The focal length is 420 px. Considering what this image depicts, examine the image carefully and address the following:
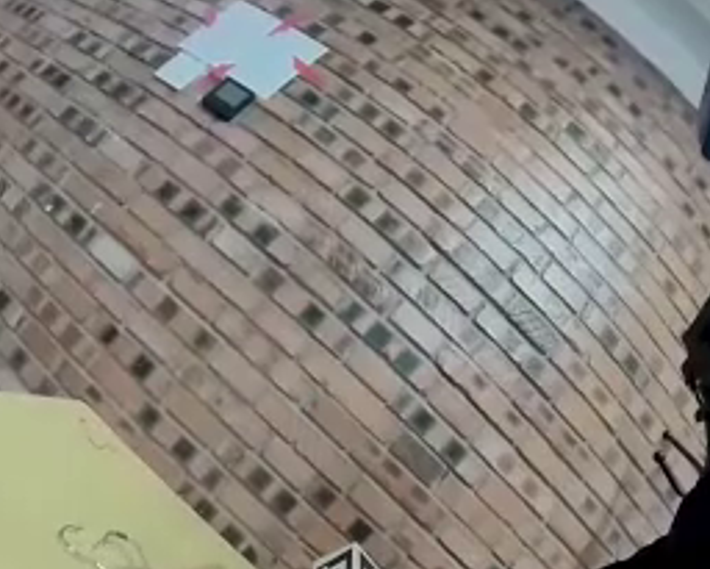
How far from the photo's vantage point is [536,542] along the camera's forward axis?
2.385 feet

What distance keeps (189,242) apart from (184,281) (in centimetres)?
8.4

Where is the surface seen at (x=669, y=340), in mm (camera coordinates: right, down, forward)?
(750, 82, 907)

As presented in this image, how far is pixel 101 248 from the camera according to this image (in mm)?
819

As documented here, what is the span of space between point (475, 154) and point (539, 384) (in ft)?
1.70

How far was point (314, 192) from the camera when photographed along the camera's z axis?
0.90 metres

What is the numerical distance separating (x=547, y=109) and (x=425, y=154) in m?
0.37

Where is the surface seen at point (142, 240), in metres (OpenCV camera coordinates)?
(-0.432, -0.112, 0.833)

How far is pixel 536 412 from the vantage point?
0.81 m

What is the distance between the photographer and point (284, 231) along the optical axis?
34.09 inches

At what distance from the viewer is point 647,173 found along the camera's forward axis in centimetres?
104.2

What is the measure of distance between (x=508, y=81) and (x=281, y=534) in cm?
117.1

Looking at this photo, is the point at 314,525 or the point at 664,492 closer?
the point at 314,525

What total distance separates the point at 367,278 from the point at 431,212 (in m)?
0.20

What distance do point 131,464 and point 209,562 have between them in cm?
24.0

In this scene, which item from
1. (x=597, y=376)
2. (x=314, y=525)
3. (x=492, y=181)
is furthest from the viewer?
(x=492, y=181)

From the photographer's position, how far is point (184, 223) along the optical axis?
852 millimetres

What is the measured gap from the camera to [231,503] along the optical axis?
0.69 meters

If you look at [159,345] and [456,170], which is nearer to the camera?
[159,345]

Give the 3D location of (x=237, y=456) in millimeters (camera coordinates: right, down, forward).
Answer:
(-221, 316, 716)

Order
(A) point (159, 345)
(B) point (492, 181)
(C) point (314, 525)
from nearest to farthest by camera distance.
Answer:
(C) point (314, 525), (A) point (159, 345), (B) point (492, 181)

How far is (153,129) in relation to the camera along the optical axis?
919 mm
